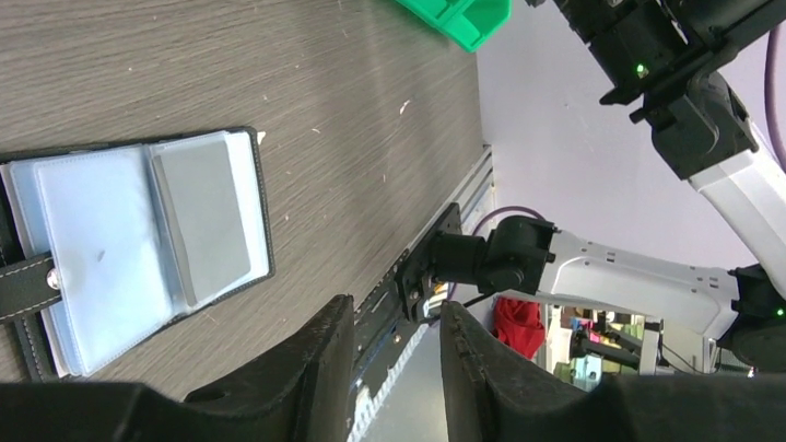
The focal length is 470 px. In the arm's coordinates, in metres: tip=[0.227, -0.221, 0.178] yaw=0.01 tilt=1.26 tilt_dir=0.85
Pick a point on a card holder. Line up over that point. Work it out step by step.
Card holder: at (137, 259)
Going straight down, the gripper lands at: (102, 271)
Gap right in the picture ~ 0.021 m
Gap up in the picture ~ 0.004 m
Picture right, in the arm's axes = (cos(yaw), sin(yaw)) = (cos(0.01), sin(0.01)) = (1.000, 0.010)
Picture up, in the arm's axes = (-sin(yaw), cos(yaw)) = (-0.010, 1.000)
Move = gap right * picture right + gap up * picture up = 0.021 * (1.000, 0.010) + 0.004 * (-0.010, 1.000) = (0.021, 0.004) m
Goal = tip + move = (0.227, -0.221) + (0.021, 0.004) = (0.248, -0.217) m
Length of the move = sqrt(0.021**2 + 0.004**2) = 0.021 m
Already lined up (within 0.02 m)? 0.021 >= 0.02, so no
